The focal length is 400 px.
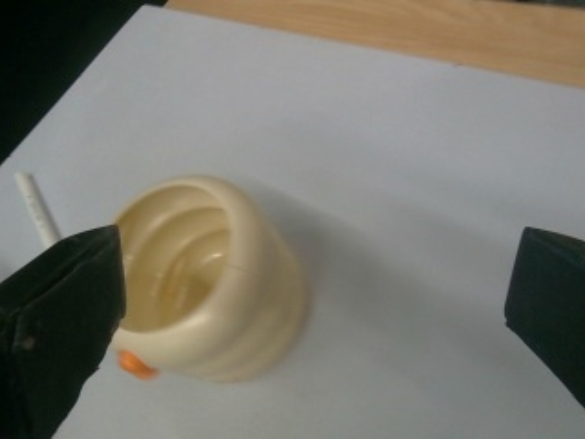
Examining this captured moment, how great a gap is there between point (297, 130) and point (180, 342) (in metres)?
0.211

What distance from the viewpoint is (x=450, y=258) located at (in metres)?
0.252

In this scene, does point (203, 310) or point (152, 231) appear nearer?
point (203, 310)

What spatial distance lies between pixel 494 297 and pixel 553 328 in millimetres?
170

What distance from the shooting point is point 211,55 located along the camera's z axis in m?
0.408

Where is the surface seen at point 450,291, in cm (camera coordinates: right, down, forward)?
(9.5, 4.3, 24.3)

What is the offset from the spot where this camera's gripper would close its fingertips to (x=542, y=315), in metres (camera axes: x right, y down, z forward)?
(0.047, 0.013, -0.030)

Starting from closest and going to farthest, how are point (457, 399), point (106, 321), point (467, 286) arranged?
point (106, 321) → point (457, 399) → point (467, 286)

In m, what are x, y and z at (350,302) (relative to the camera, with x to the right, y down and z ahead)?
(0.037, 0.053, 0.257)

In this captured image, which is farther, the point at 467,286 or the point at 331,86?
the point at 331,86

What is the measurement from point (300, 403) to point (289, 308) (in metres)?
0.061

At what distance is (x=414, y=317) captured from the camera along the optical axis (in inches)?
9.54

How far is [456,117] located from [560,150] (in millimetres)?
69

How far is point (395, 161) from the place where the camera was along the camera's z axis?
293mm

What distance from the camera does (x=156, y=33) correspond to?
1.493ft

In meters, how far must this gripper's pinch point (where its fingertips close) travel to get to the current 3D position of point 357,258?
0.162

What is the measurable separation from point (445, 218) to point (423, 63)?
0.462 feet

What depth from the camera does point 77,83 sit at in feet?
1.503

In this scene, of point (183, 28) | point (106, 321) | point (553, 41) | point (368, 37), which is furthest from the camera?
point (183, 28)

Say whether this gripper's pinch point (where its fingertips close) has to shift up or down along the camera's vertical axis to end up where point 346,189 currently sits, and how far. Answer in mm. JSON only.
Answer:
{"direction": "up", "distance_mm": 29}

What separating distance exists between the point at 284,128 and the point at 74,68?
360 mm

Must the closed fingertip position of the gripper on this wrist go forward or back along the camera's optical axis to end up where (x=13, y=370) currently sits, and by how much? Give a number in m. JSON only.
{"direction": "back", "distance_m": 0.059}

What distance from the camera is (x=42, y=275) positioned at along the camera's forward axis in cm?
6.3

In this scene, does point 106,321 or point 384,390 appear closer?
point 106,321

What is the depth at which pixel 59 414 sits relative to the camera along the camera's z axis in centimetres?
6.3

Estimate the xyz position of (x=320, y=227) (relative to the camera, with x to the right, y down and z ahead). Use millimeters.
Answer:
(20, 6, 286)

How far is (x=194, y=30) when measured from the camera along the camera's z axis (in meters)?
0.437
